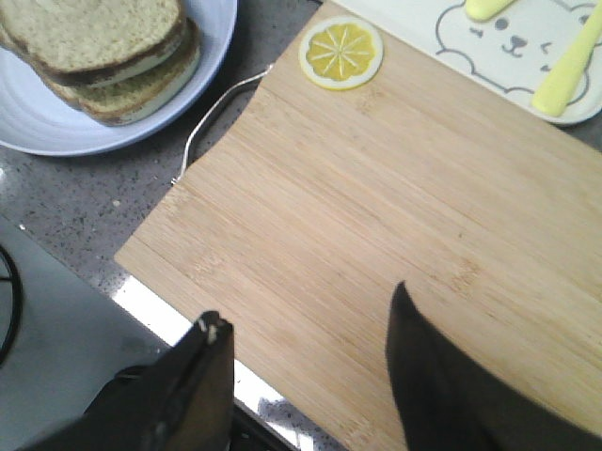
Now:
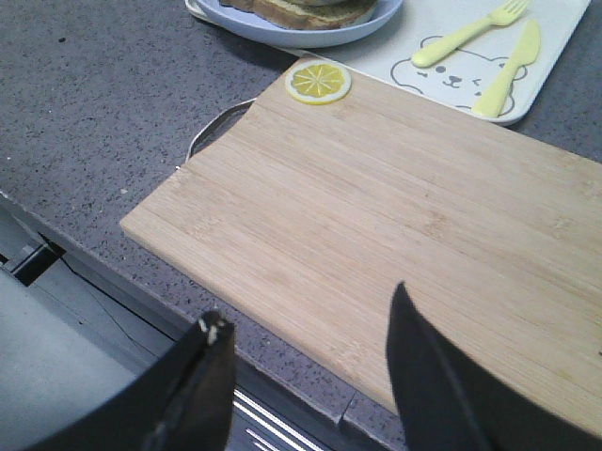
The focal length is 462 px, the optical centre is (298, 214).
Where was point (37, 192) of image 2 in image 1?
[21, 200]
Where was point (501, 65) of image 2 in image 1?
[583, 19]
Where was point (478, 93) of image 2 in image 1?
[545, 67]
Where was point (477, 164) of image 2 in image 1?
[526, 192]
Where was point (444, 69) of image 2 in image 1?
[507, 23]
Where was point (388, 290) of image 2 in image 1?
hidden
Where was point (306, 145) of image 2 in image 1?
[322, 154]
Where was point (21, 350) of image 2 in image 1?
hidden
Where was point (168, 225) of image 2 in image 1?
[167, 265]
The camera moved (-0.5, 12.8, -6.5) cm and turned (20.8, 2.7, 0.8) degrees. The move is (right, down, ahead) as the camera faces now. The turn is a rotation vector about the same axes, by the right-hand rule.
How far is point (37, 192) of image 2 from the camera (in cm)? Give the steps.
Same point in image 1: (21, 200)
Lens distortion: small
Corrected for the turn = (21, 200) rotated by (-20.8, -2.7, -0.8) degrees = (-27, 381)
Shift in y = 381 − 192 = 189 px
Pixels from centre = 381 − 214 = 167 px
Depth = (focal length × move down − pixels from centre × move ahead) / shift = (462 × 12.8 − 167 × (-6.5)) / 189 = (5913.6 − (-1085.5)) / 189 = 6999.1 / 189 = 37.0 cm
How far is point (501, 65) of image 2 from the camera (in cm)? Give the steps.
Same point in image 1: (583, 19)
Lens distortion: small
Corrected for the turn = (583, 19) rotated by (-20.8, -2.7, -0.8) degrees = (532, 196)
Shift in y = 196 − 65 = 131 px
Pixels from centre = 196 − 214 = -18 px
Depth = (focal length × move down − pixels from centre × move ahead) / shift = (462 × 12.8 − (-18) × (-6.5)) / 131 = (5913.6 − 117) / 131 = 5796.6 / 131 = 44.2 cm
